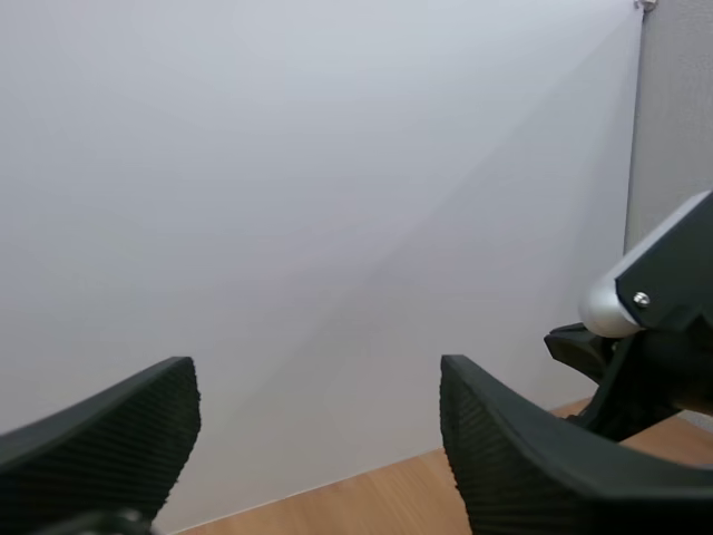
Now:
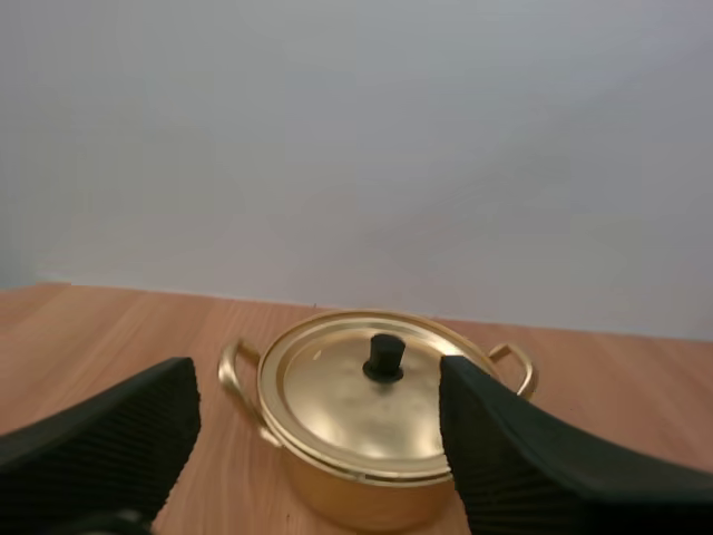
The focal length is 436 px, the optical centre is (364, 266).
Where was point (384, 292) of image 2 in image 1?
[234, 497]
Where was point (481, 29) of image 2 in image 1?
[252, 271]
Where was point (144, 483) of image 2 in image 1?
on the gripper
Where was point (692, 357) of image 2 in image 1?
hidden
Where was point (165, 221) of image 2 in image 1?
out of view
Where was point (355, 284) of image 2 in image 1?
[203, 502]
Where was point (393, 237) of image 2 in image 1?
[227, 449]
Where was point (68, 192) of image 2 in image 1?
out of view
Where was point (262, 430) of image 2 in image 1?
out of view
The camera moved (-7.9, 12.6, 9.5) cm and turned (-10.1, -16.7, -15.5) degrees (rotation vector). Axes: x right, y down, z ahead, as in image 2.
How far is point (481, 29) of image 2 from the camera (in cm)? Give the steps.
Match in image 1: (252, 271)
Lens distortion: small
Without the rotation = (252, 271) rotated by (10.1, 16.7, 15.5) degrees = (393, 182)
Parallax in y = 182 - 29 = 153 px
Pixels from centre = 182 - 266 = -84 px
Depth = (focal length * move down - pixels from centre * move ahead) / parallax = (436 * 12.6 - (-84) * 9.5) / 153 = (5493.6 - (-798)) / 153 = 6291.6 / 153 = 41.1 cm
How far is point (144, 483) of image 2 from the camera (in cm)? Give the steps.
Match in image 1: it moves with the camera, so can't triangulate
Depth by eye ≈ 8.8 cm
